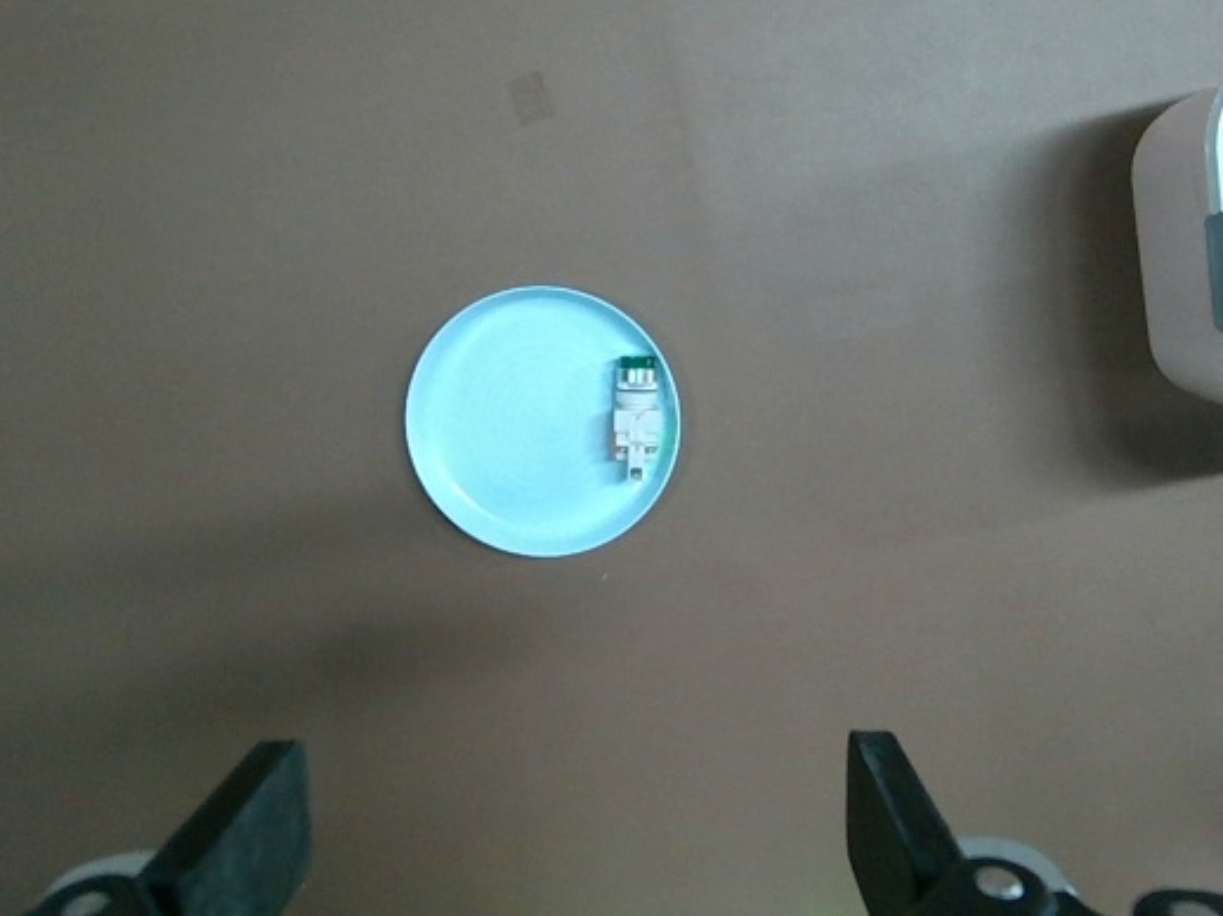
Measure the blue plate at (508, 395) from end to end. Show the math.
Real size ~ 18.4 cm
Opposite edges: (407, 421), (678, 421)
Size in the image = 678 - 407 = 271 px
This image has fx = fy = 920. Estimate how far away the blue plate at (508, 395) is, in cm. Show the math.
Depth = focal length * real size / size in the image = 920 * 18.4 / 271 = 62.5 cm
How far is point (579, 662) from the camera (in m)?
0.66
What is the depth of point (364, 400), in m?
0.63
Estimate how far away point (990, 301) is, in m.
0.62
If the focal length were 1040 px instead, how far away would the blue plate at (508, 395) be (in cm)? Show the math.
Depth = focal length * real size / size in the image = 1040 * 18.4 / 271 = 70.6 cm
